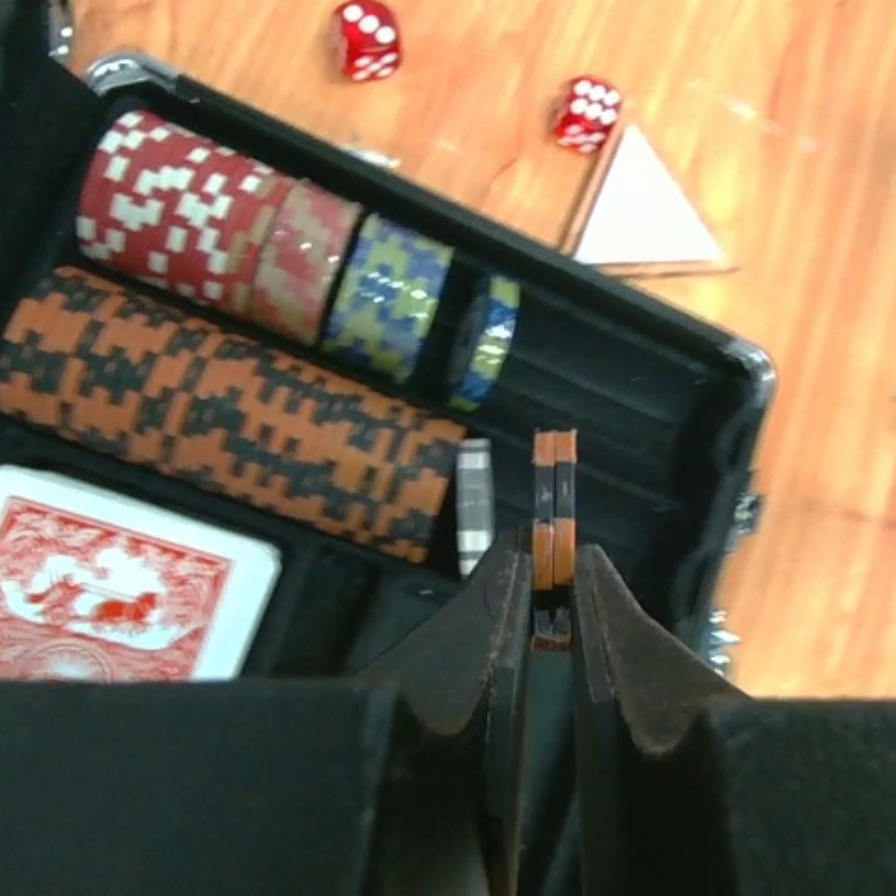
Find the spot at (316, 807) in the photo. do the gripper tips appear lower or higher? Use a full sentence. The gripper tips are higher in the photo.
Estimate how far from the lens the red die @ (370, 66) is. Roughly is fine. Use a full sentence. The distance between the lens and the red die @ (370, 66) is 25 centimetres.
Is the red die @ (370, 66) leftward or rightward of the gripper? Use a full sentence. To line up with the red die @ (370, 66), the gripper must shift left.
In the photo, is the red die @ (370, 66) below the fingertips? No.
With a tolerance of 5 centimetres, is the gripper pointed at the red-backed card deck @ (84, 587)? no
